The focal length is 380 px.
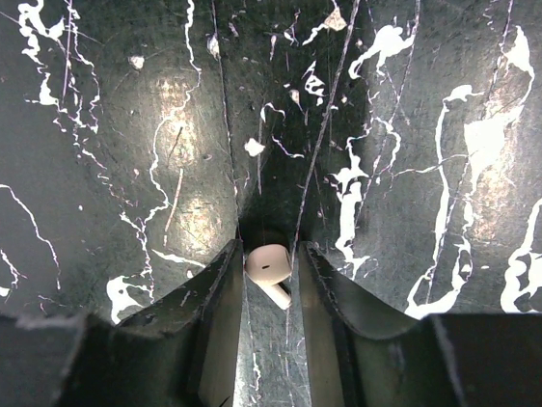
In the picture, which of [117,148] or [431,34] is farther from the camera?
[117,148]

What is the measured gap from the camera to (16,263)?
6.51 inches

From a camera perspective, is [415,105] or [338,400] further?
[415,105]

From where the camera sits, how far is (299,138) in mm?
134

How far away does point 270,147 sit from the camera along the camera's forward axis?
0.446ft

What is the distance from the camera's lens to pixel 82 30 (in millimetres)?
124

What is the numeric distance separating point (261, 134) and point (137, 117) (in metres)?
0.045

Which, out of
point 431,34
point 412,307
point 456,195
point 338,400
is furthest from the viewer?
point 412,307

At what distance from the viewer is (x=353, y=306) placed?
84 millimetres

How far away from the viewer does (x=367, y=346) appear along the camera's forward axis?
45mm

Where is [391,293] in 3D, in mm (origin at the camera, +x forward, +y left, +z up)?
(158, -50, -38)

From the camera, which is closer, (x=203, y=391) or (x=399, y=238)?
(x=203, y=391)

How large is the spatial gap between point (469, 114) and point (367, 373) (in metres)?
0.106

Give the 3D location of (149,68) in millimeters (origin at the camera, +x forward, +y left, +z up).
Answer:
(128, 41, 46)

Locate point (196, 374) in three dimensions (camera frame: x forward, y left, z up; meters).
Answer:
(0.065, 0.013, -0.029)

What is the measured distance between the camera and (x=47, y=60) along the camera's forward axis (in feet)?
0.423

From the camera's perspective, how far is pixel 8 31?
4.95 inches

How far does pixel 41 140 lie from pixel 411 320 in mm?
140

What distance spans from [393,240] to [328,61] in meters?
0.072

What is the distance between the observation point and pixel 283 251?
14.7 cm

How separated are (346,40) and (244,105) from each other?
39 mm

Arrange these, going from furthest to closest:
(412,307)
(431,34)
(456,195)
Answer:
(412,307), (456,195), (431,34)

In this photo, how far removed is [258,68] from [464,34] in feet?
0.215
